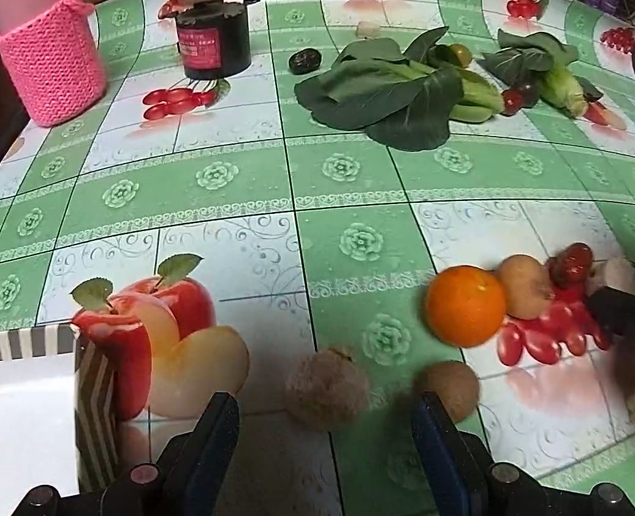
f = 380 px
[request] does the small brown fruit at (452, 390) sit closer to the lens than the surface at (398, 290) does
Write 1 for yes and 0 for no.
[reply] 1
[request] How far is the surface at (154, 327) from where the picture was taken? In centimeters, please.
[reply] 14.6 cm
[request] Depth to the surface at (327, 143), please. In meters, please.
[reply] 0.216 m
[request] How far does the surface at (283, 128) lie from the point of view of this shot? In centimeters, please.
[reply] 22.5 cm
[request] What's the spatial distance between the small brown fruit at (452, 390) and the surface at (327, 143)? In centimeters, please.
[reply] 15.6 cm
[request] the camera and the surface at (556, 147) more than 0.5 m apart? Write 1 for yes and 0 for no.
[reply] 0
